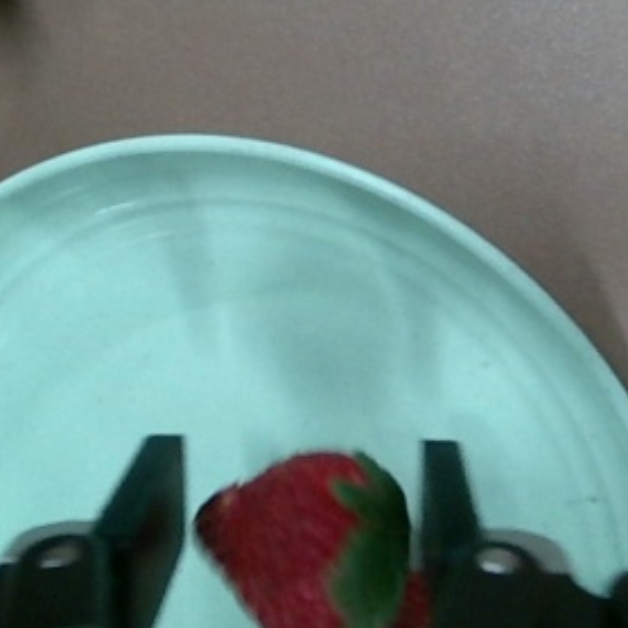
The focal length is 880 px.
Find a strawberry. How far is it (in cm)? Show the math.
Pixel: (306, 538)
Edges: (238, 597), (405, 513)
Span in the image = √((405 - 238)² + (597 - 513)²) = 187 px
Physical span ≈ 3.1 cm
Distance = focal length × physical span / span in the image = 880 × 3.1 / 187 = 14.6 cm
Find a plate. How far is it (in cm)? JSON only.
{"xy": [260, 301], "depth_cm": 19.1}
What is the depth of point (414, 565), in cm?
15.7
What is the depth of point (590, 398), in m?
0.16
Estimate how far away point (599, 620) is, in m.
0.11
